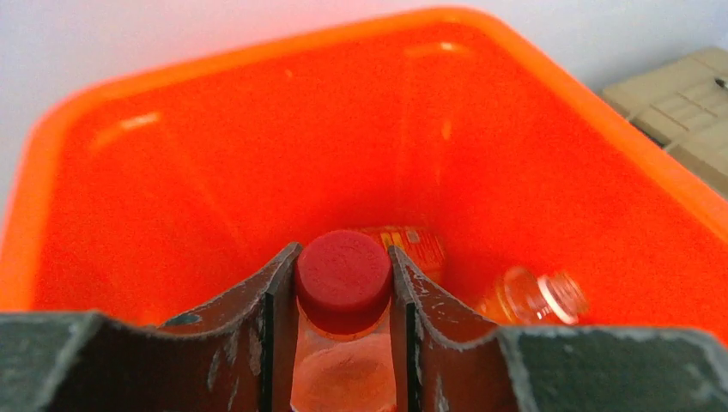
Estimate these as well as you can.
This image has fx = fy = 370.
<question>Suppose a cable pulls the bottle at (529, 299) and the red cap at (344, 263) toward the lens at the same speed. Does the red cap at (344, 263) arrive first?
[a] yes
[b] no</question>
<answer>a</answer>
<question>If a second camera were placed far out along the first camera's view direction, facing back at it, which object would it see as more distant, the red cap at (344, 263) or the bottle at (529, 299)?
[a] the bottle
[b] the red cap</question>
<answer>b</answer>
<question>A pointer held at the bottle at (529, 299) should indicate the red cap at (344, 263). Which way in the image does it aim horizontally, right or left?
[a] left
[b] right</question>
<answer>a</answer>
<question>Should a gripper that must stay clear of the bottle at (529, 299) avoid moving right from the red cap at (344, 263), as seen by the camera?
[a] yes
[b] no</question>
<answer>a</answer>
